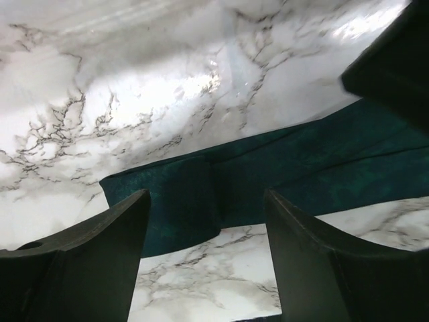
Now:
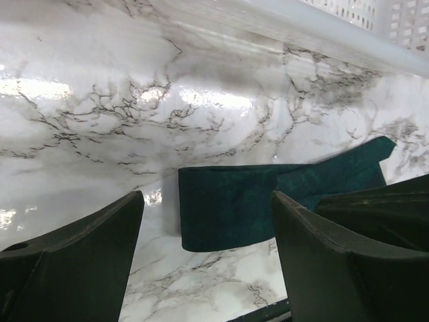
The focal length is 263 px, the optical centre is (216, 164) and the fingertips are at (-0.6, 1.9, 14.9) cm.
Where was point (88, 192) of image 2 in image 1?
[60, 206]
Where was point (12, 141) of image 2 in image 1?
[4, 180]
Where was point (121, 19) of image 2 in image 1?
[23, 58]
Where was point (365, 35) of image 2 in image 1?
out of view
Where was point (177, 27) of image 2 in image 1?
[68, 35]
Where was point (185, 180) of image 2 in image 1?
[108, 188]
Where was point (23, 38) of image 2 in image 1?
out of view
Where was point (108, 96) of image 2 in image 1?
[42, 127]
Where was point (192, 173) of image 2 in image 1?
[111, 180]
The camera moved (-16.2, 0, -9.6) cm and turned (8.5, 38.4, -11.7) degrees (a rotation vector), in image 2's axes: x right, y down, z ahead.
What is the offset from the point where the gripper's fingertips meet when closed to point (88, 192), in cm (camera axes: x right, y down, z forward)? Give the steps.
In image 1: (60, 206)
Lens distortion: small
With the camera's turn undone = (60, 206) rotated by (-8.5, -38.4, 11.7) degrees = (-536, 223)
Shift in x = -536 − 88 = -624 px
Pixels from centre = -536 − 216 = -752 px
Depth = (focal length × move right − pixels from centre × move ahead) ÷ shift = (263 × (-16.2) − (-752) × (-9.6)) ÷ (-624) = (-4260.6 − 7219.2) ÷ (-624) = -11479.8 ÷ (-624) = 18.4 cm
Right of the camera = (x − centre x) × depth ÷ focal length = (88 − 216) × 18.4 ÷ 263 = -9.0 cm
Down from the camera = (y − centre y) × depth ÷ focal length = (192 − 164) × 18.4 ÷ 263 = 2.0 cm
Offset = (right, down, depth) − fingertips = (-9.0, 2.0, 18.4) − (-0.6, 1.9, 14.9) = (-8.4, 0.1, 3.5) cm
Between the fingers? no
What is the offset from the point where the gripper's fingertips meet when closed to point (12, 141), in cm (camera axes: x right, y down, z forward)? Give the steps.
In image 1: (4, 180)
Lens distortion: small
With the camera's turn undone = (4, 180) rotated by (-8.5, -38.4, 11.7) degrees = (-968, 107)
Shift in x = -968 − 12 = -980 px
Pixels from centre = -968 − 216 = -1184 px
Depth = (focal length × move right − pixels from centre × move ahead) ÷ shift = (263 × (-16.2) − (-1184) × (-9.6)) ÷ (-980) = (-4260.6 − 11366.4) ÷ (-980) = -15627 ÷ (-980) = 15.9 cm
Right of the camera ≈ -12.5 cm
Down from the camera ≈ -1.4 cm
Offset = (right, down, depth) − fingertips = (-12.5, -1.4, 15.9) − (-0.6, 1.9, 14.9) = (-11.9, -3.3, 1.0) cm
Between the fingers? no
